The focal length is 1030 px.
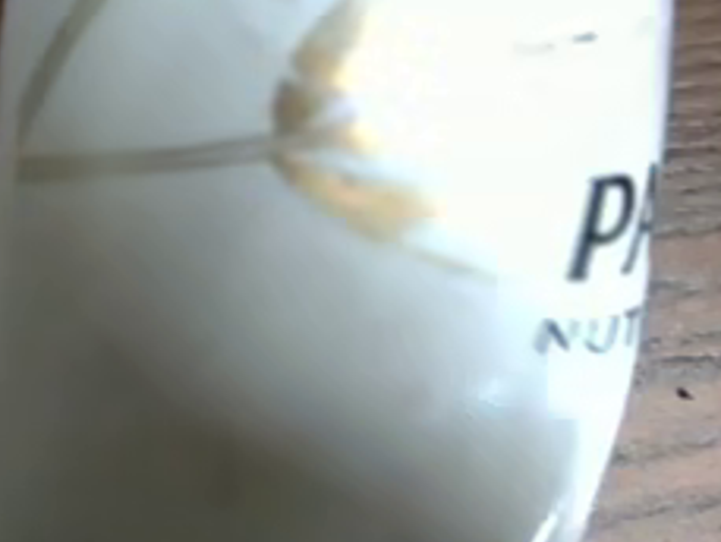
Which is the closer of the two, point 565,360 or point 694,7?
point 565,360

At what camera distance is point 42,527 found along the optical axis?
6.5 cm

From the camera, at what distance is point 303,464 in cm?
6.5

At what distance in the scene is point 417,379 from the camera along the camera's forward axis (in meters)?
0.066

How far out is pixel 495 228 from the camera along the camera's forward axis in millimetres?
66

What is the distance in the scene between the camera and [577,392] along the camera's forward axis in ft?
0.238

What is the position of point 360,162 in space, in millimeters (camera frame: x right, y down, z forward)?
(0, -7, 62)

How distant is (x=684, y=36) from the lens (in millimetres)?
109

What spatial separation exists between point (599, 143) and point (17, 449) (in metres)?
0.043

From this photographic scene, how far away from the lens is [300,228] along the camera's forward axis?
2.45 inches

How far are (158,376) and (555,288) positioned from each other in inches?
1.04

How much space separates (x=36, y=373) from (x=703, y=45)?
0.259 feet

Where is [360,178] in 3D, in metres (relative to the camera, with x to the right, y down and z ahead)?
(0.000, -0.006, 0.063)

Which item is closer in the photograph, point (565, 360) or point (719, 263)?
point (565, 360)

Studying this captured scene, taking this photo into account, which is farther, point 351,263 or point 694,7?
point 694,7

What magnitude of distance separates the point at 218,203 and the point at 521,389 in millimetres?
23

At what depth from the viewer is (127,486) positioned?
64 millimetres

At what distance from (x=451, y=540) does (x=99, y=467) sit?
0.076 feet

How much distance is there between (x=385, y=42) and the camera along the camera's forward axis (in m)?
0.062

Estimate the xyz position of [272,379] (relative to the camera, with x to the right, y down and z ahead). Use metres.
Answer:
(-0.006, 0.007, 0.063)
